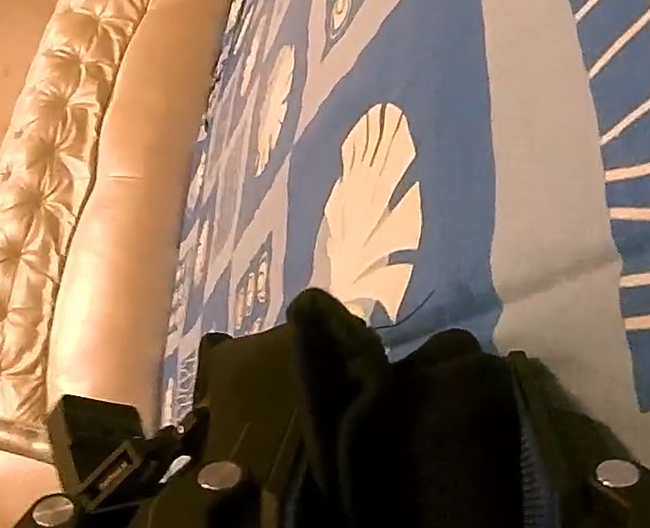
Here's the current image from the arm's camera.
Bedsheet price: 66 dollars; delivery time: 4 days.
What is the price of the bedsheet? 66 dollars
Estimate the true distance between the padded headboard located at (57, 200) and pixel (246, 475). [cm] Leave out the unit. 137
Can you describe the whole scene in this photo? A dark gripper, with black parts and round silver-coloured fasteners, fills the bottom of the view. Behind it is patterned fabric in blue, grey and cream with leaf-like shapes. On the left is a shiny, tufted, padded piece of furniture in a cream or golden tone.
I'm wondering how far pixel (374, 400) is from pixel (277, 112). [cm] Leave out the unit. 44
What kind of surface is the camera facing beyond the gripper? It is facing a patterned fabric cover, apparently on a bed.
